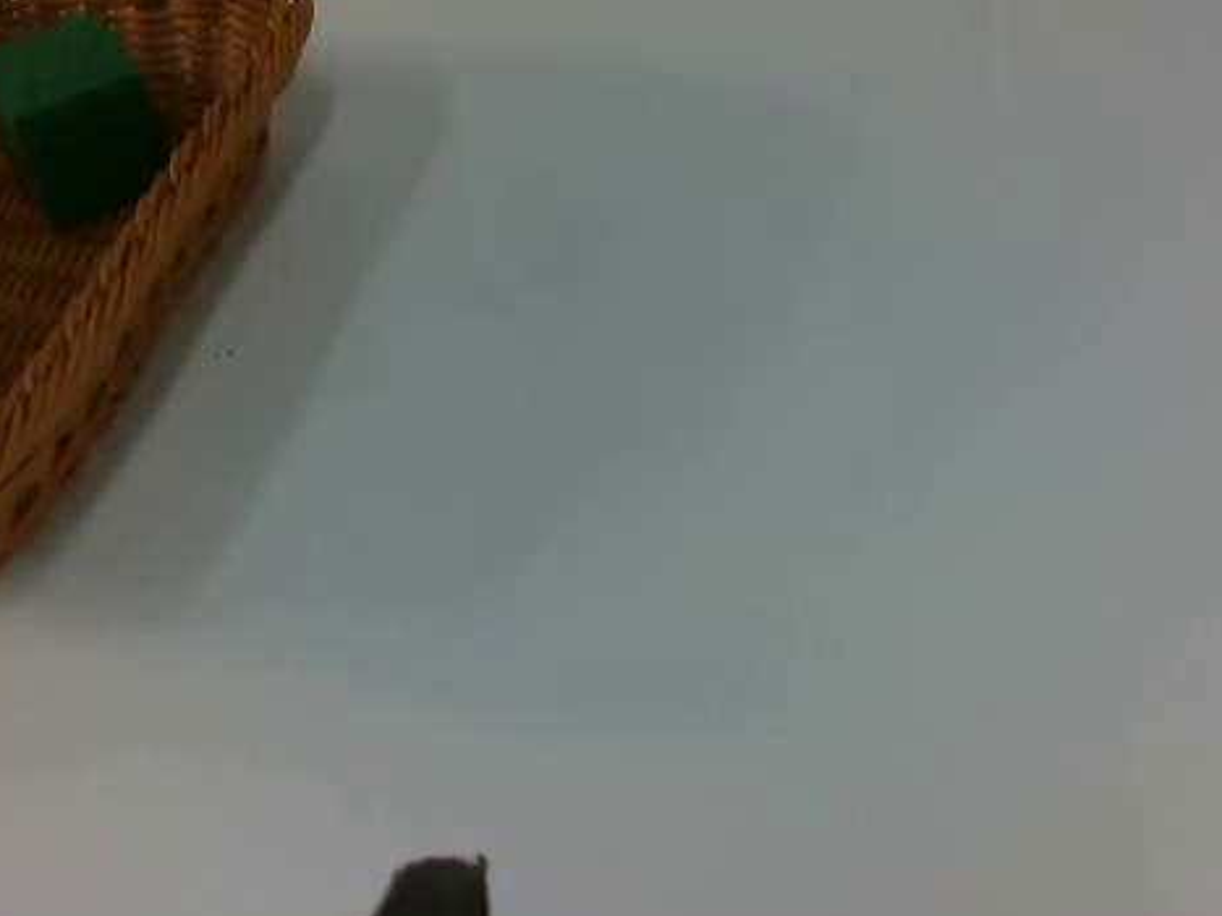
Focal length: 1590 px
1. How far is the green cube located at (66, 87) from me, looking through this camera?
0.56m.
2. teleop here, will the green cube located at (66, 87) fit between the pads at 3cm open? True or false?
False.
